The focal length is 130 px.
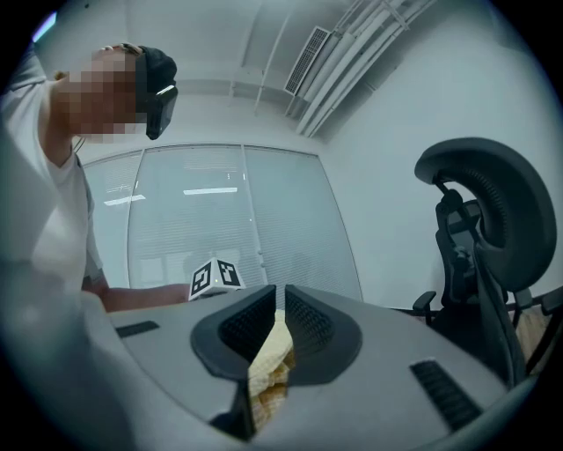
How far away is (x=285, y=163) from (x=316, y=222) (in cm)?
80.7

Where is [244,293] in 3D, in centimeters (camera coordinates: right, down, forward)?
(-2.9, 5.3, 9.2)

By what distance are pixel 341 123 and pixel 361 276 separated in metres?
2.161

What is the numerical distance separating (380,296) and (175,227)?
87.83 inches

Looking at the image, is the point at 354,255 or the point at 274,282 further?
the point at 354,255

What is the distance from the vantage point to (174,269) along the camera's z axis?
819 millimetres

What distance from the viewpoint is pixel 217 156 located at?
1.238m

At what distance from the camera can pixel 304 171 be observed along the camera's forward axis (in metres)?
1.627

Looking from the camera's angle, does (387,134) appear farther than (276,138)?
No

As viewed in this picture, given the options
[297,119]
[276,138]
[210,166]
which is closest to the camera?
[210,166]

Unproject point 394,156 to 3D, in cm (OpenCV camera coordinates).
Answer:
(118.9, -71.2, 106.4)

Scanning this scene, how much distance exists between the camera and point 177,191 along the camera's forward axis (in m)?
0.987

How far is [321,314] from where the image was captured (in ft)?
0.212

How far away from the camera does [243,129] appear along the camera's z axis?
1.477 meters

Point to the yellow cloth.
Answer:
[268,370]

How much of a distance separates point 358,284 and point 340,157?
68.25 inches

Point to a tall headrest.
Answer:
(488, 219)

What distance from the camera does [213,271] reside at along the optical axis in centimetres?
20.7

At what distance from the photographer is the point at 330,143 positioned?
1.889m
